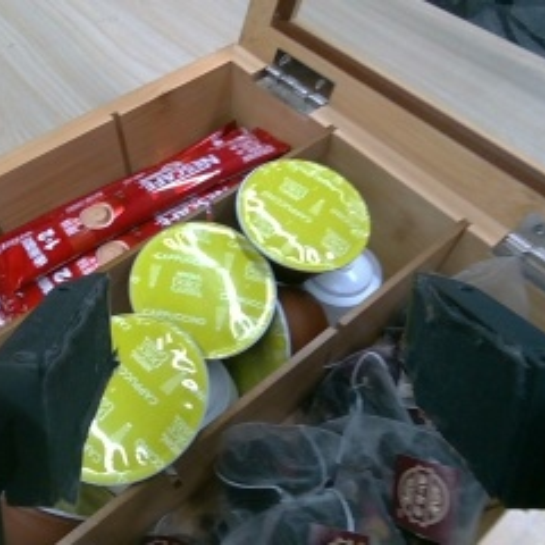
Query: A lid slides in horizontally and hides the yellow-green disc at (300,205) only after hiding the lid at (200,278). From which side of the image does it enter: left or right?
Result: Left
Query: To drag the red sachet at (94,219) toward the centre of the photo, which way should it be pulled, right or left?
Result: Right
Query: Seen from the camera, does reaching the red sachet at (94,219) from its left put the hand between the yellow-green disc and the red sachet at (94,219)?
Result: No
